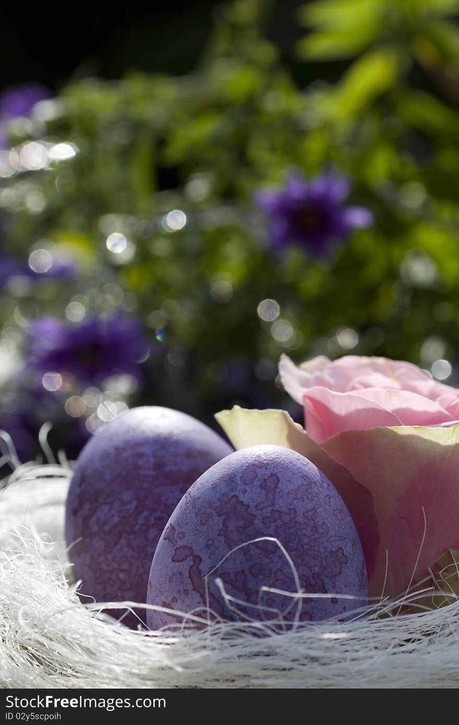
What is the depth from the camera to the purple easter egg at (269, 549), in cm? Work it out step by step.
Opposite edges: (149, 575), (367, 575)
Actual size across the line of sight ~ 6.2 cm
Size in pixels = 367 - 149 = 218 px
Focal length ~ 2040 px
Depth = focal length * actual size / size in pixels = 2040 * 6.2 / 218 = 58.0 cm
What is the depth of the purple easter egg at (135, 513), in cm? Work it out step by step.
Opposite edges: (188, 415), (83, 599)
Actual size across the line of sight ~ 6.4 cm
Size in pixels = sqrt((188 - 83)**2 + (599 - 415)**2) = 212 px
Depth = focal length * actual size / size in pixels = 2040 * 6.4 / 212 = 61.6 cm
